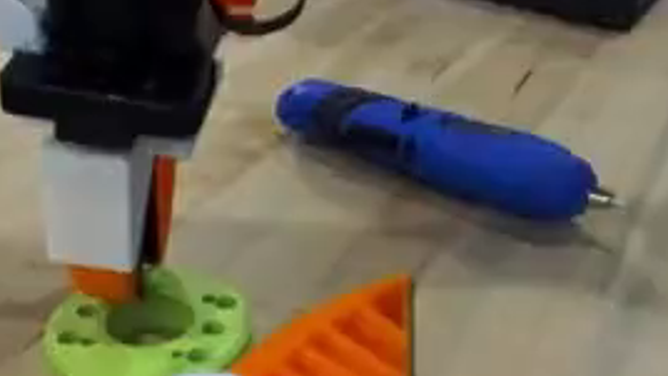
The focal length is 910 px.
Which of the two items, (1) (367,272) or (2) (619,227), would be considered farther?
(2) (619,227)

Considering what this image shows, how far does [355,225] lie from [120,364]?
0.174m

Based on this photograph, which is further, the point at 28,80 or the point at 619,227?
the point at 619,227

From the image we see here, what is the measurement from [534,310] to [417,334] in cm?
6.6

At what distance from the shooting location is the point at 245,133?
60.4 centimetres

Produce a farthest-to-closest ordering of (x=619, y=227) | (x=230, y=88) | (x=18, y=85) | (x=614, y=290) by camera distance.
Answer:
(x=230, y=88), (x=619, y=227), (x=614, y=290), (x=18, y=85)

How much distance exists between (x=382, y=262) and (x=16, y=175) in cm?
22.6

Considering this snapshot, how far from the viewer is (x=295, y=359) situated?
16.4 cm

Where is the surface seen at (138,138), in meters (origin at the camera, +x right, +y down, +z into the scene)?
(-0.068, -0.017, 0.331)

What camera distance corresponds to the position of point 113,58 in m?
0.335

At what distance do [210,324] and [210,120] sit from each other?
239 millimetres

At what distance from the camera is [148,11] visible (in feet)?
1.067

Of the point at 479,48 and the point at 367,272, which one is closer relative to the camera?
the point at 367,272

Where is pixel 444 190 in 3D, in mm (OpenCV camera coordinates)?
(67, 2, 539)

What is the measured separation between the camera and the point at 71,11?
327 mm

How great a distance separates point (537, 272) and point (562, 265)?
1.6 cm

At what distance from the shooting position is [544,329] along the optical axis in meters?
0.438

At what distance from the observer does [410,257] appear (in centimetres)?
48.8

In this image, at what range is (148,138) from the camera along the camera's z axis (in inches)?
13.02

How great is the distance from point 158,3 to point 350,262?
0.657ft

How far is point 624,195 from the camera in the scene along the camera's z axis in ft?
1.810

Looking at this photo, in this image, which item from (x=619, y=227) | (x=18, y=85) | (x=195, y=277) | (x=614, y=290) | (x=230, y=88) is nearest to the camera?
(x=18, y=85)

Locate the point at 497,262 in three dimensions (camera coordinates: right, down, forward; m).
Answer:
(0.089, 0.041, 0.486)
